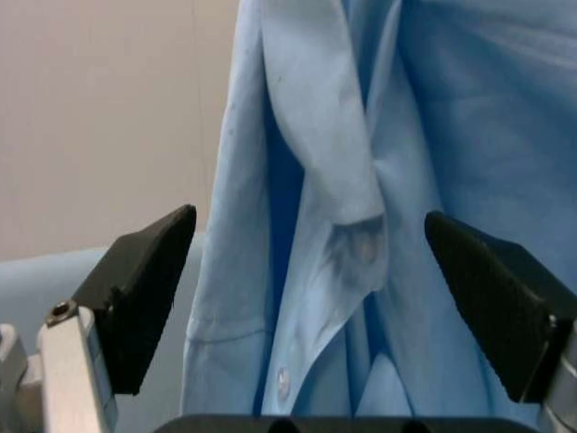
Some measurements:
Depth reading at pixel (184, 26)? Roughly is fine.
=> About 0.69 metres.
how far away is pixel (200, 35) from pixel (127, 182)
Roughly is fine.
=> About 0.30 metres.
what depth is pixel (181, 162) at
Roughly is fine.
=> About 0.69 metres.
For the log: distance between pixel (184, 26) and pixel (73, 64)? Roughly is fine.
=> About 0.24 metres.
By what amount is pixel (217, 17) deeper than pixel (73, 64)? Roughly is fine.
=> About 0.10 metres.
Distance of pixel (127, 182) from the lens? Roughly is fine.
=> About 0.65 metres.
